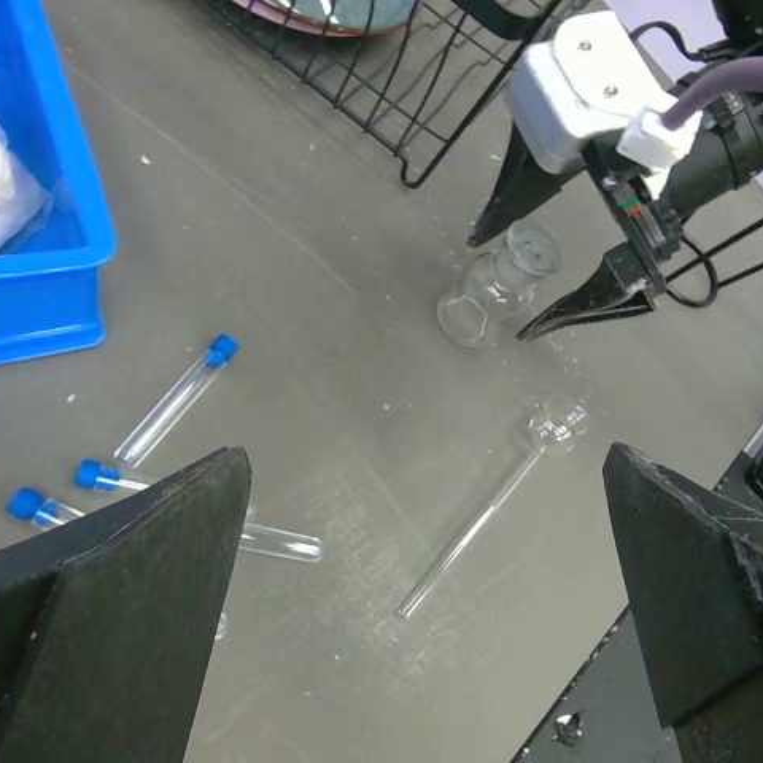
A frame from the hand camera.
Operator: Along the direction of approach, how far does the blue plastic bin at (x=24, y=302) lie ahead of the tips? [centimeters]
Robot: In the gripper's forward direction, the gap from the tips to the blue plastic bin at (x=24, y=302) measures 11.3 centimeters.
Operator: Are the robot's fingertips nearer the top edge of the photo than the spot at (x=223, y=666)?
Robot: Yes.
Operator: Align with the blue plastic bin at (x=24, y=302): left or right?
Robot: The lateral correction needed for the blue plastic bin at (x=24, y=302) is to the left.
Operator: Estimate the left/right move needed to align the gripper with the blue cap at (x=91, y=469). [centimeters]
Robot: Measured sideways from the fingers, the position of the blue cap at (x=91, y=469) is 15.5 centimeters to the left.
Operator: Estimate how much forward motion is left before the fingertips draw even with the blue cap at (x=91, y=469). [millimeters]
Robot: Ignoring sideways offset, the blue cap at (x=91, y=469) is ahead of the fingertips along the gripper's pointing direction by 71 millimeters.
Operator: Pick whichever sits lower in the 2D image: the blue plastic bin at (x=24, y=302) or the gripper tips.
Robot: In the 2D image, the gripper tips appear lower than the blue plastic bin at (x=24, y=302).
